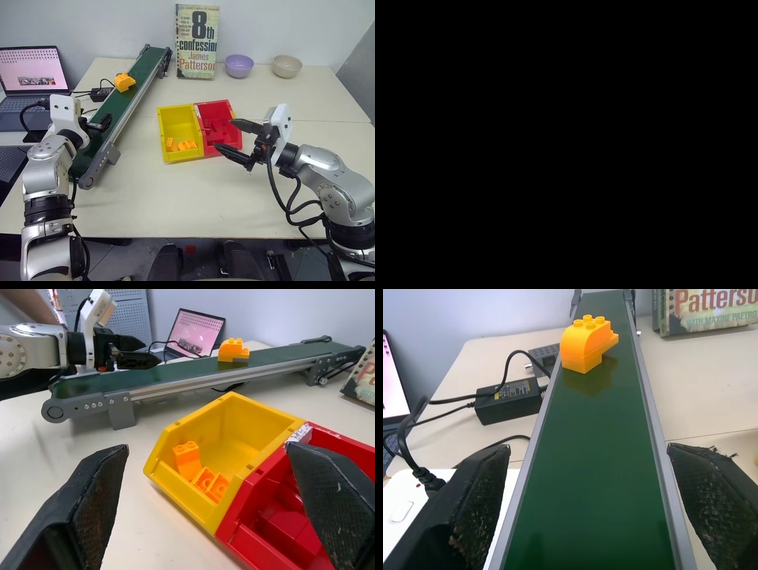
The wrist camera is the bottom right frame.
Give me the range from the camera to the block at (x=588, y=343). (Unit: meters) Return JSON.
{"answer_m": 0.222}
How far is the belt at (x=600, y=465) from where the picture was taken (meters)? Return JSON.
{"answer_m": 0.148}
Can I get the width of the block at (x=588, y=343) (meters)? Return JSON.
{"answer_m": 0.065}
